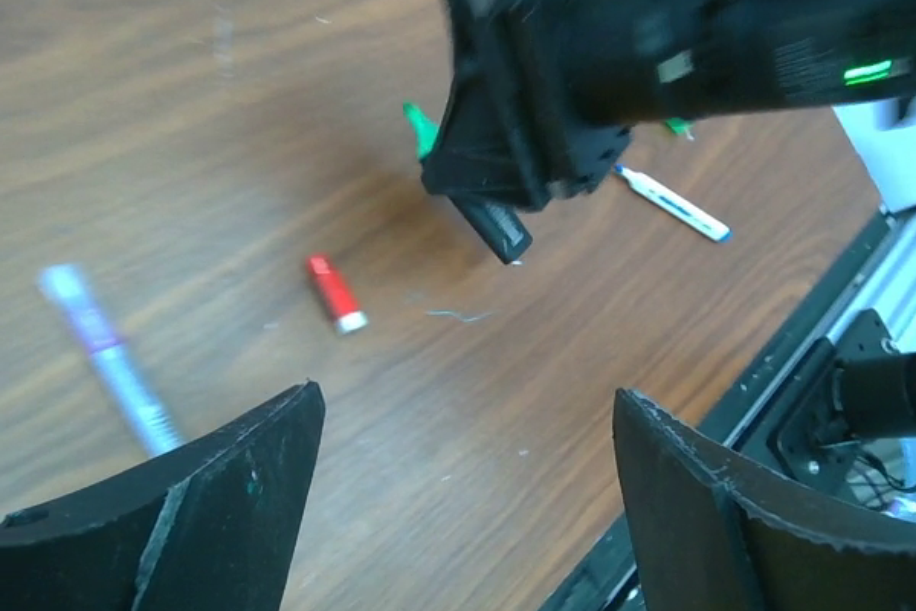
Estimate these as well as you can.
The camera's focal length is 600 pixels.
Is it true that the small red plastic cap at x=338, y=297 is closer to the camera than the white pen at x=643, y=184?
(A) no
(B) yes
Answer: B
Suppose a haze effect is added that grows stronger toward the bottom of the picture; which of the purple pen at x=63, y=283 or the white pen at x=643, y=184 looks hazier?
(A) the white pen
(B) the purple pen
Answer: B
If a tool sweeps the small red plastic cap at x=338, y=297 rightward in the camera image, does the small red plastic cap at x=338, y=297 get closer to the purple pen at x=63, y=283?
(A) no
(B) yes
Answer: A
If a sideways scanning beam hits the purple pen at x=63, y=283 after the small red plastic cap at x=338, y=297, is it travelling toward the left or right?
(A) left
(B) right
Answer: A
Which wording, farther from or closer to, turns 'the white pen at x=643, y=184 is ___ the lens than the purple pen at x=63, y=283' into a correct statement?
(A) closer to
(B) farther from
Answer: B
